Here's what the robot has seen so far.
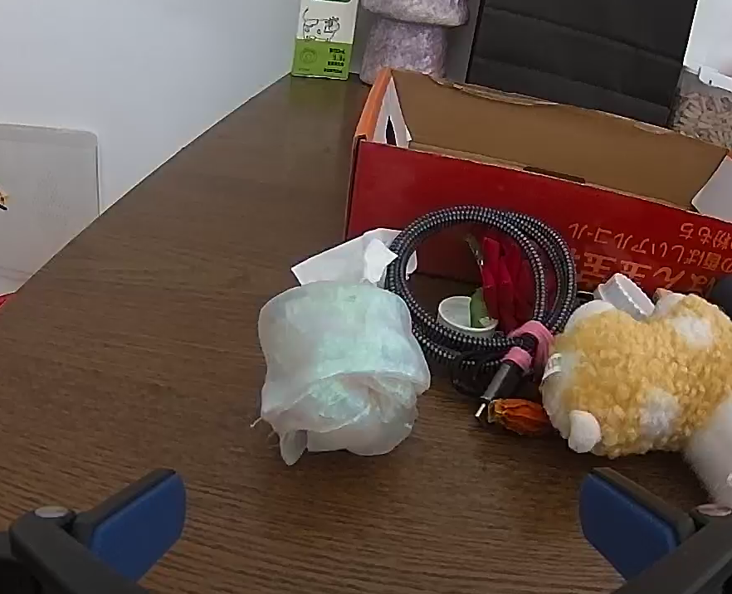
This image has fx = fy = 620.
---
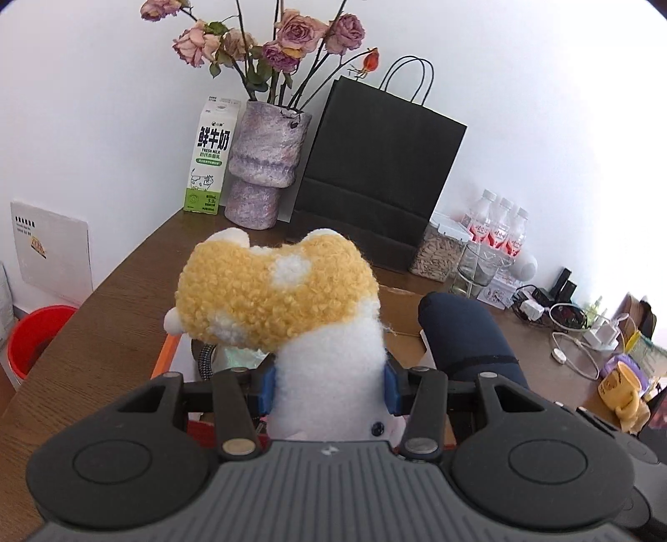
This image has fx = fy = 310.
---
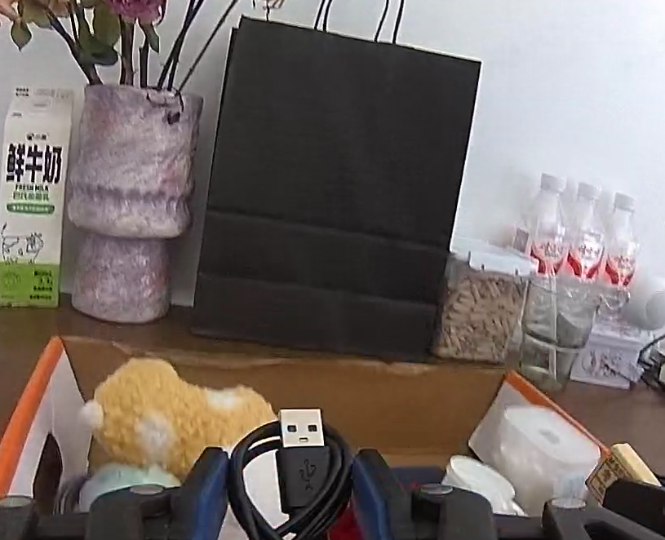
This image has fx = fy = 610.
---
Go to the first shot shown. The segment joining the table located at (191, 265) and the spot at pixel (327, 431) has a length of 16.7 centimeters.
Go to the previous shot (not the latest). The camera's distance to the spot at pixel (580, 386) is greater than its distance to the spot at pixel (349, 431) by 35.6 centimeters.
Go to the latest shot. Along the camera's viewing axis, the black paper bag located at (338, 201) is 60.5 centimeters out.
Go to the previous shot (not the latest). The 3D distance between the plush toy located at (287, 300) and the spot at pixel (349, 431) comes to 5.7 centimeters.
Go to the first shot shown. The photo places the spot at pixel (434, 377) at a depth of 26.8 centimeters.
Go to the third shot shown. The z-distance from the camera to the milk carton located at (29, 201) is 56.7 centimeters.
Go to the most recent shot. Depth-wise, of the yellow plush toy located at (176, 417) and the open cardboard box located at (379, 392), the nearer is the yellow plush toy.
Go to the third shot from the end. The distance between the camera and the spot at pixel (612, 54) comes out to 65.8 centimeters.
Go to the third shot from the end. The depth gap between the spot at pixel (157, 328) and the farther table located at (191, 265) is 5.1 centimeters.
